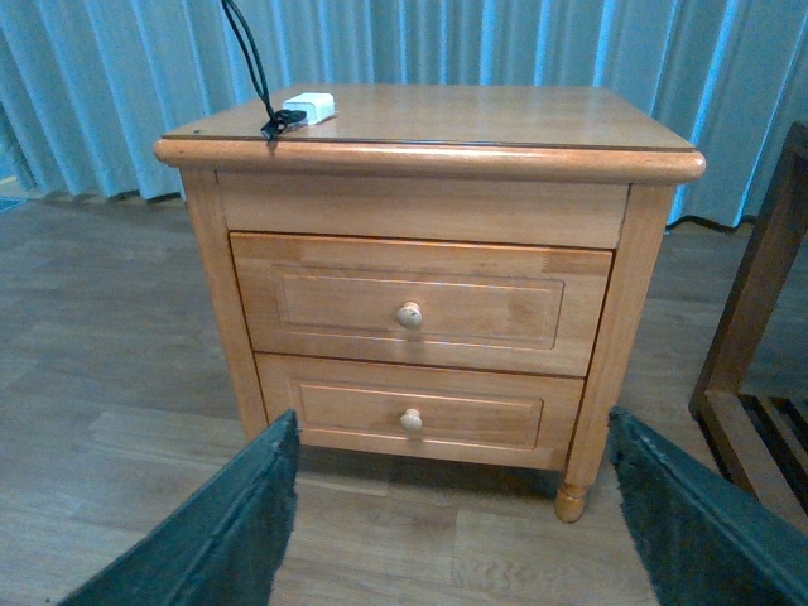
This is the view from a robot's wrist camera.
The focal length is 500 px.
The Euclidean distance from the gripper fingertips to the shut drawer at 505,297 is 41 cm.
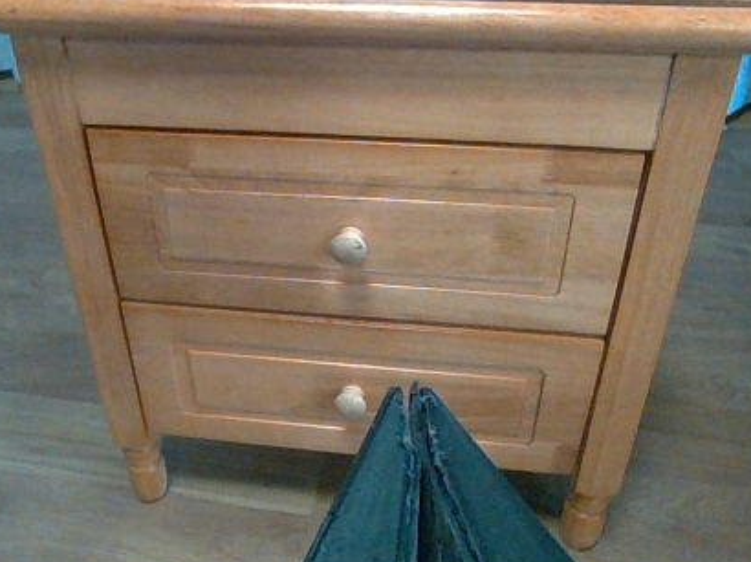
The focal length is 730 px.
The Euclidean distance from the gripper fingertips to the round pale knob at 350,244 is 40 cm.
